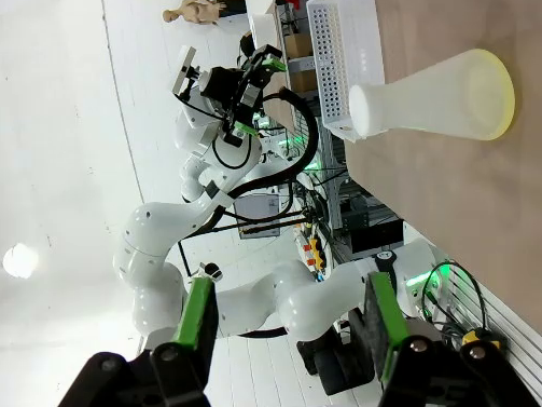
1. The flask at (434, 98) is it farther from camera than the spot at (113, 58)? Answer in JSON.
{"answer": false}
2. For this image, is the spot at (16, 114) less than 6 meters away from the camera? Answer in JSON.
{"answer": true}
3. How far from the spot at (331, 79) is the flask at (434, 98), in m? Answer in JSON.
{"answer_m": 0.54}
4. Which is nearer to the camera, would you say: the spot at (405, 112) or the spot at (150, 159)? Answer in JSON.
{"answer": "spot at (405, 112)"}
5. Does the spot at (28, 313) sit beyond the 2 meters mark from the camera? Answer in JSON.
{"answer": true}
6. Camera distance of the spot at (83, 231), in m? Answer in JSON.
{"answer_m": 4.26}
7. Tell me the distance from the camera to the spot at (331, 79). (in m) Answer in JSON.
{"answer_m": 0.84}
